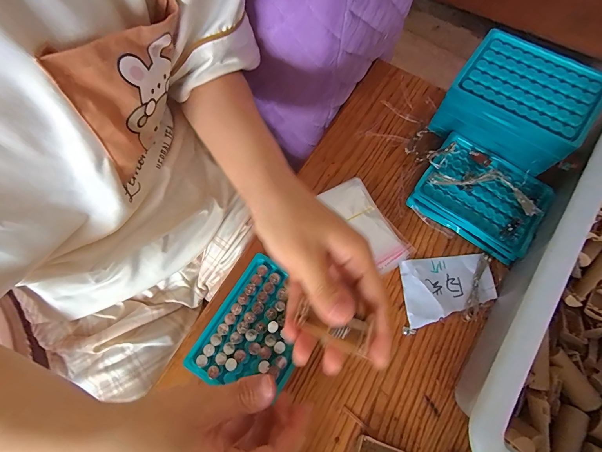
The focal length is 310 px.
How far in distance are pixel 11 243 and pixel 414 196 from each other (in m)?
0.369

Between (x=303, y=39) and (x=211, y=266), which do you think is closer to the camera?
(x=303, y=39)

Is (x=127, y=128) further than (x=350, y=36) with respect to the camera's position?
No

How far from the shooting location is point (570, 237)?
243 millimetres

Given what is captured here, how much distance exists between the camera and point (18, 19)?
0.160 meters

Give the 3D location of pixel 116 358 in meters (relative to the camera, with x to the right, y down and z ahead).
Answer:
(-0.206, 0.147, 0.347)

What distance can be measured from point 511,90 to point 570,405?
0.948 ft

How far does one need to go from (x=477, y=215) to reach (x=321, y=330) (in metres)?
0.250

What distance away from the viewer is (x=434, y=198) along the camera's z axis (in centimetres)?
34.9

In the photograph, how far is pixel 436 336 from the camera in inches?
12.73

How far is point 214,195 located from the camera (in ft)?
1.162

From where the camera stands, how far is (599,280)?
0.266 meters

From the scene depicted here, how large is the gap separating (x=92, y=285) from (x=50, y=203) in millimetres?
119

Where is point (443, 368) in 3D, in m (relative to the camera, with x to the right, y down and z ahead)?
(0.145, 0.144, 0.316)

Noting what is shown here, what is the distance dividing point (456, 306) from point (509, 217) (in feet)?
0.370

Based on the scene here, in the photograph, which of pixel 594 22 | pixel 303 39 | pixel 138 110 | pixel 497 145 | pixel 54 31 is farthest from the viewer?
pixel 594 22

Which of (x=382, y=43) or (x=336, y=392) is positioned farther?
(x=382, y=43)

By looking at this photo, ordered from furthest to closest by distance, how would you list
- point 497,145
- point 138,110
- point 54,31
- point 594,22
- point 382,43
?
1. point 594,22
2. point 382,43
3. point 497,145
4. point 138,110
5. point 54,31

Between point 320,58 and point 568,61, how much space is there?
250 mm

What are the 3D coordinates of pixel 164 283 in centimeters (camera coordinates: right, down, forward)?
(-16.1, 6.7, 36.8)

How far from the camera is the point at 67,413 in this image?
18.9 centimetres

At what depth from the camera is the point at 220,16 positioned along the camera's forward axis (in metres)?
0.253

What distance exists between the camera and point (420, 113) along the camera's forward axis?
0.399m
